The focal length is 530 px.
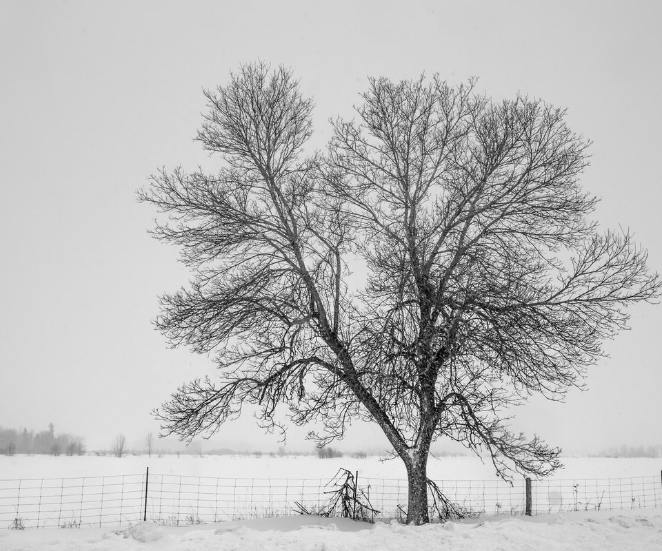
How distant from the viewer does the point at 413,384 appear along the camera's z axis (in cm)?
1051

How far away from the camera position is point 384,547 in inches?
245

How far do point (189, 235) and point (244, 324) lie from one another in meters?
2.55

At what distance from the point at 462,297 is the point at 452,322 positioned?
573 millimetres

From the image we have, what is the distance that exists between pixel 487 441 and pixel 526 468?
40.9 inches

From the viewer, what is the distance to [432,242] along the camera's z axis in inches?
484

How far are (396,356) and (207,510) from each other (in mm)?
10727

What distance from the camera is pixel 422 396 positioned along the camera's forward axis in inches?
420

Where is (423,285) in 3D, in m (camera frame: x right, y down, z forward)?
(1.91, 0.21, 11.09)

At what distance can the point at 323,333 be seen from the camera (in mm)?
12375

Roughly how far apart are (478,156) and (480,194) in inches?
37.2

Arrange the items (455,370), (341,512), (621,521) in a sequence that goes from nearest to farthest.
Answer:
(621,521), (455,370), (341,512)

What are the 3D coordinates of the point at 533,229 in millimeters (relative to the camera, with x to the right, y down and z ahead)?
(4740, -1090, 12523)

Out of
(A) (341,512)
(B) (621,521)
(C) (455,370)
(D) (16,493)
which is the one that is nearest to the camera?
(B) (621,521)

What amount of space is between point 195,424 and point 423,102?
9515 mm

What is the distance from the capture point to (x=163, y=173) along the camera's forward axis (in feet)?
42.8

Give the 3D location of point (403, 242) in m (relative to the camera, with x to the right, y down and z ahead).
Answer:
(1.61, -0.74, 11.82)

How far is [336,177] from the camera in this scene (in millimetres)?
13453

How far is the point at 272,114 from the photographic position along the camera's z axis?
13586 mm

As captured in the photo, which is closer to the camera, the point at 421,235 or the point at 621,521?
the point at 621,521

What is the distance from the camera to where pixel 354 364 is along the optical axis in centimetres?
1165

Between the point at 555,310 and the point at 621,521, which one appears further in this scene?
the point at 555,310
